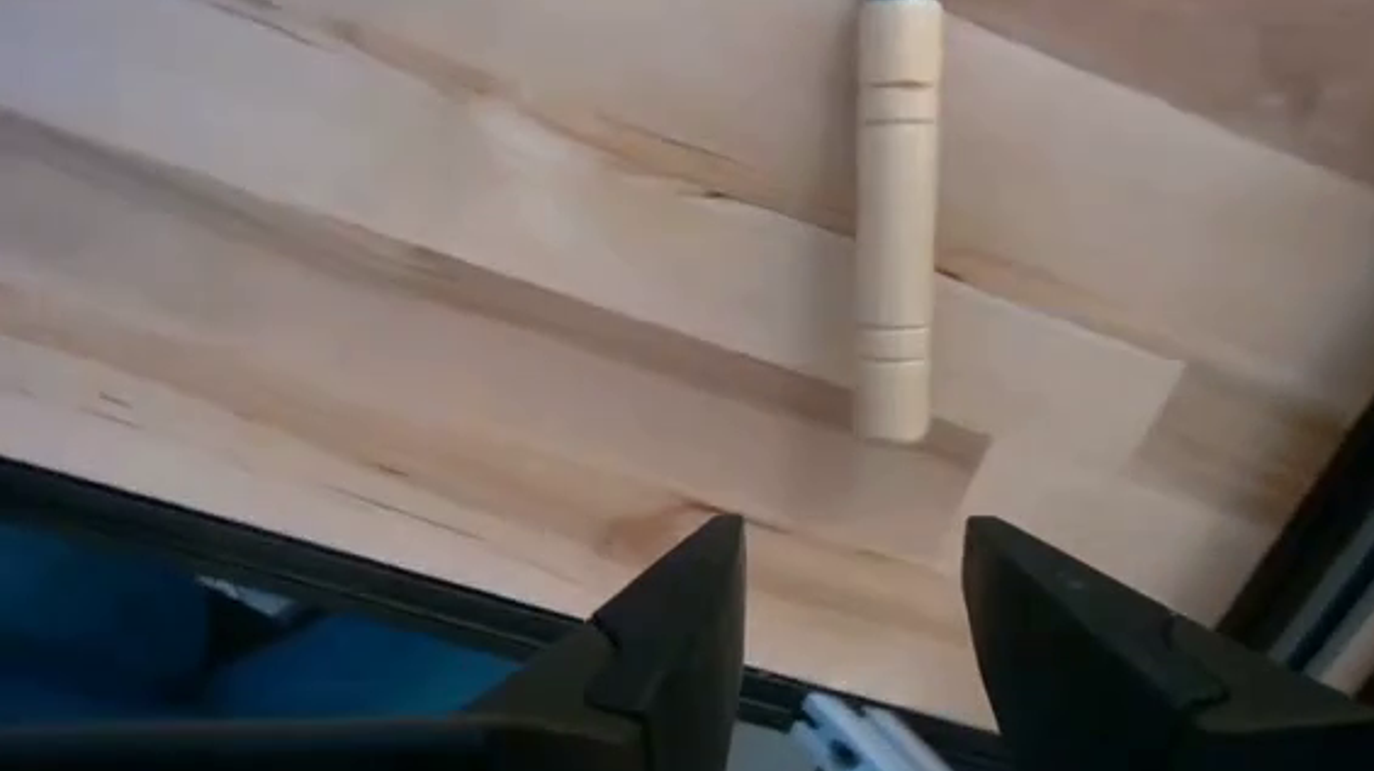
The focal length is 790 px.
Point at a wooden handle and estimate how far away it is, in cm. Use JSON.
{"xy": [901, 20], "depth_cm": 16.5}
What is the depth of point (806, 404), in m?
0.207
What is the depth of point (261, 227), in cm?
19.0
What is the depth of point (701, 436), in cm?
21.2
